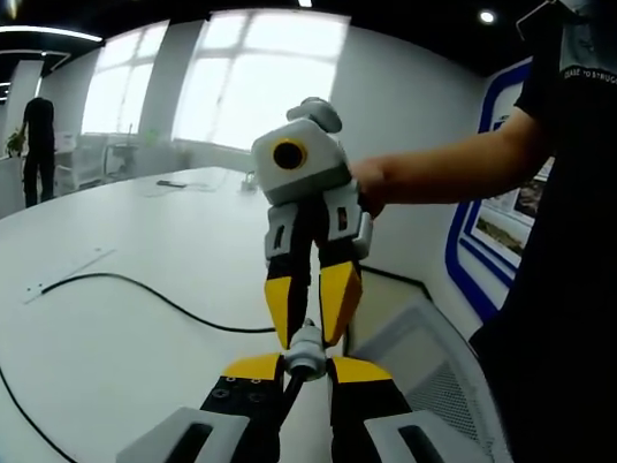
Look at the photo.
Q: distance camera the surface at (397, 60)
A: Estimated at 1934 mm.
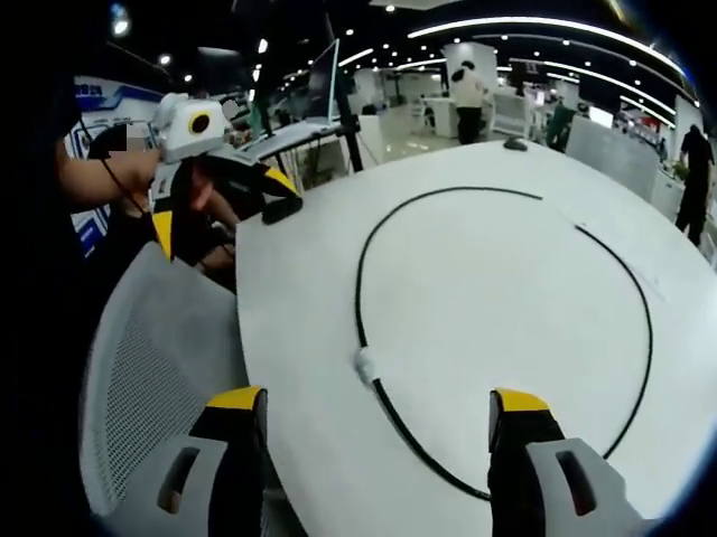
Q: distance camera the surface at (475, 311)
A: Estimated at 244 mm.
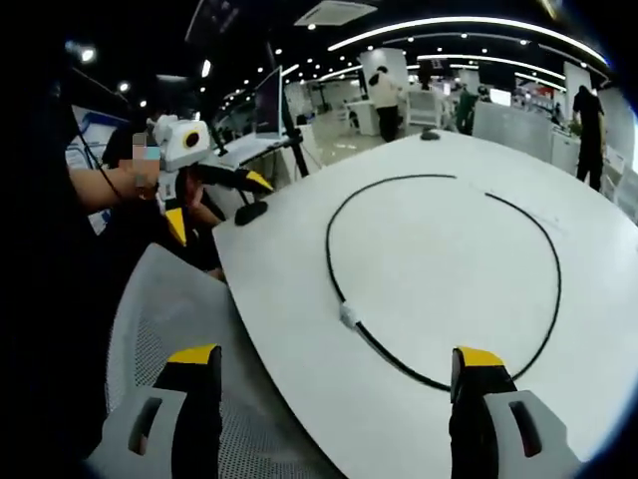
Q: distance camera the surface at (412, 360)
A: Estimated at 200 mm.
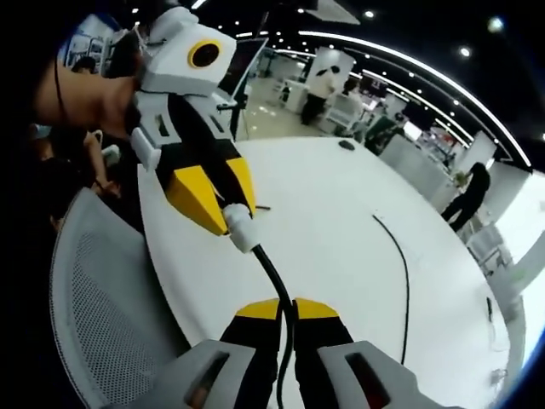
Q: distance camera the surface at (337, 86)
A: Estimated at 2745 mm.
